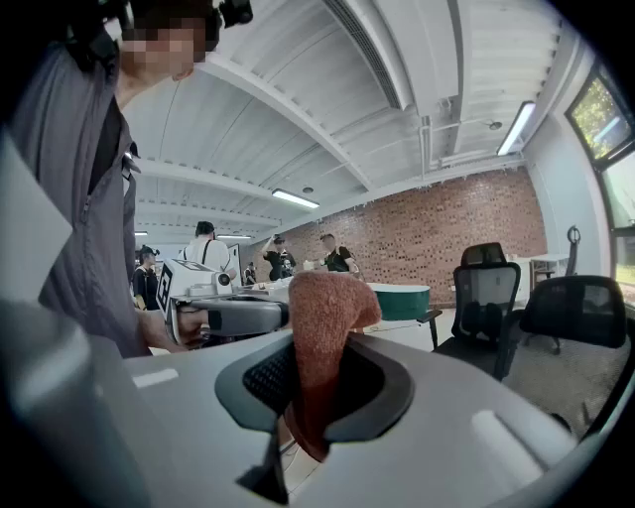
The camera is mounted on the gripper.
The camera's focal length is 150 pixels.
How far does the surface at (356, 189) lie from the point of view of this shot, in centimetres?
The depth is 328 centimetres.
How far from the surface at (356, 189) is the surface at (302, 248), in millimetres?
That's roughly 2204 millimetres.
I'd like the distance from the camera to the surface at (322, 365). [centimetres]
Close to 7 centimetres.
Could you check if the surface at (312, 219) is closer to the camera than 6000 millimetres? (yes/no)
Yes
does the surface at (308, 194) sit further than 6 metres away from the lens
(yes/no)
No
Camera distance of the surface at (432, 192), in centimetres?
It's roughly 239 centimetres from the lens.
